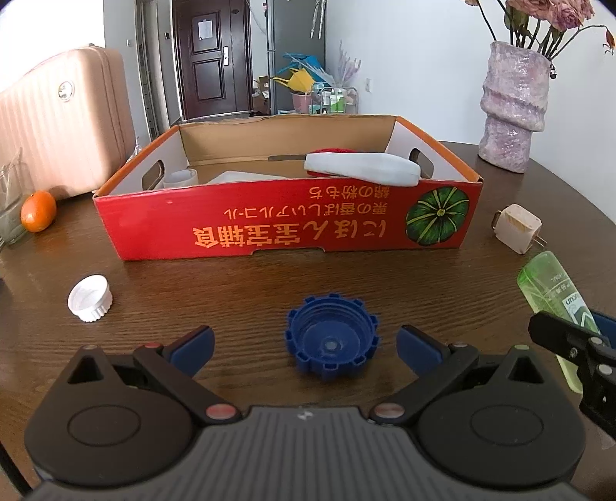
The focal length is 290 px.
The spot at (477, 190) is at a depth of 7.9 inches.
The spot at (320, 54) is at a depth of 90.6 inches.
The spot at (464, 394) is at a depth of 2.4 inches.
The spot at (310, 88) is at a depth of 80.2 inches.
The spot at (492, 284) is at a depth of 8.1 inches.
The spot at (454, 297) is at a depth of 7.8 inches.
